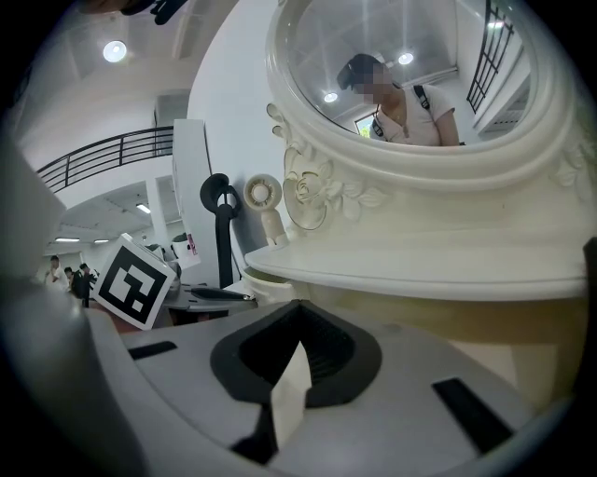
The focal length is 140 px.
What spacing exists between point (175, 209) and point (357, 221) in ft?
11.440

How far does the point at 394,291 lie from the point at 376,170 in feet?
0.497

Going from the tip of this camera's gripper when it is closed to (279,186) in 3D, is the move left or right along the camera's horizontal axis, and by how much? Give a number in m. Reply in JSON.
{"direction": "left", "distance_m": 0.031}

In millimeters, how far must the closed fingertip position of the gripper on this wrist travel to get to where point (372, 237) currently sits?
167

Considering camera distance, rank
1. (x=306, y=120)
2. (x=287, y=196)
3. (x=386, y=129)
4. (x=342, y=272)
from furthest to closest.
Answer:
(x=287, y=196) → (x=306, y=120) → (x=386, y=129) → (x=342, y=272)

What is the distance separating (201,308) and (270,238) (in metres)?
0.183

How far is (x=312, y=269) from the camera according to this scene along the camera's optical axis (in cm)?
14.7

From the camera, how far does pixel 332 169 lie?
0.222m

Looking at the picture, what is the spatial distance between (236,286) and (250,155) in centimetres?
45.6

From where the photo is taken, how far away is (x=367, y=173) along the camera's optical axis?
0.580 ft

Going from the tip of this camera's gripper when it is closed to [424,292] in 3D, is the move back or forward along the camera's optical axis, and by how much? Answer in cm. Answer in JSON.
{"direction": "back", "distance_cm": 3.3}

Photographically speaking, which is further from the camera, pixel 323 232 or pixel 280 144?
pixel 280 144

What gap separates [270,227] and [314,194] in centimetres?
10.8

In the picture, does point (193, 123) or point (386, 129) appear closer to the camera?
point (386, 129)

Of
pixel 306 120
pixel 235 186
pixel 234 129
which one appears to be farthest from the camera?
pixel 235 186

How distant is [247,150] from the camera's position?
475 millimetres

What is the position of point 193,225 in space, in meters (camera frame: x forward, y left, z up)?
(0.884, 0.767, 0.070)

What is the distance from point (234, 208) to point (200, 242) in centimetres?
52.7

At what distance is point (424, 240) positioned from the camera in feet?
0.472

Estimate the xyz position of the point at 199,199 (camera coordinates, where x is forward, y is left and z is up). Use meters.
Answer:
(0.920, 0.756, 0.271)

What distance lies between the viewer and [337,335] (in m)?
0.067

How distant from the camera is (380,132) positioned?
0.176 metres

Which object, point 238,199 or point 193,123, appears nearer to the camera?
point 238,199

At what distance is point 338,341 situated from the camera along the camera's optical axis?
2.57 inches

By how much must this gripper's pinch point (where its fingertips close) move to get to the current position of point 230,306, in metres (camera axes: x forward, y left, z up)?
(0.048, 0.078, -0.036)

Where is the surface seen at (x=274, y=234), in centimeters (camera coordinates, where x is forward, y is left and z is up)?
(28.3, 5.0, 0.3)

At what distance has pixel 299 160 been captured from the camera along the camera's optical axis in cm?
26.6
